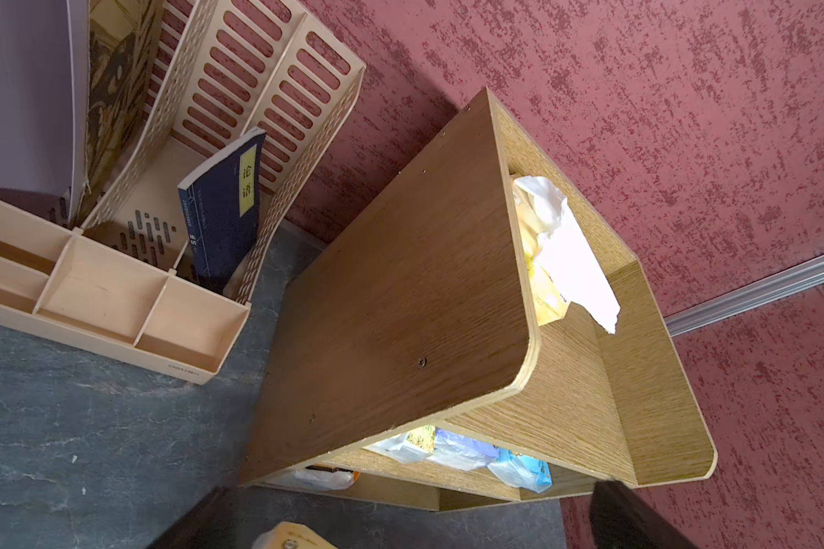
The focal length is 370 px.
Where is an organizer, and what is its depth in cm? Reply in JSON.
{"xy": [412, 342], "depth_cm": 26.9}
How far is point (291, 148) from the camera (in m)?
0.549
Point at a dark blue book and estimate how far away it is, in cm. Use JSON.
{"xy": [218, 189], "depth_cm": 39.9}
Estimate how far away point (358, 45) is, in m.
0.444
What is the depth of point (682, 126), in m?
0.500
